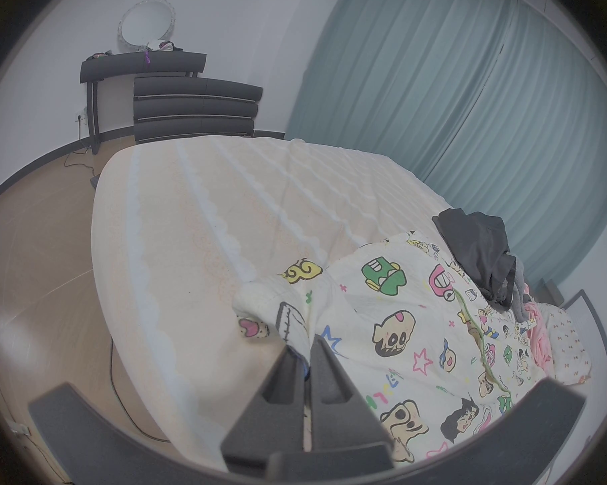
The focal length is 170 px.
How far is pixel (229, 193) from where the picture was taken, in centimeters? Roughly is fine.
20 cm.

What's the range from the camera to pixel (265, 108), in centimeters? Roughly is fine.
161 cm.

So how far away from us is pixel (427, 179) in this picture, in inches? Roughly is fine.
48 in.

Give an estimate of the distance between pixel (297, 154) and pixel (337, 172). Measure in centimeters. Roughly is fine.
11 cm.

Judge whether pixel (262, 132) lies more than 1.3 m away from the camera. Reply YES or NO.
YES.

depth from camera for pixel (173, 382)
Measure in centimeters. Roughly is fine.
7 cm.

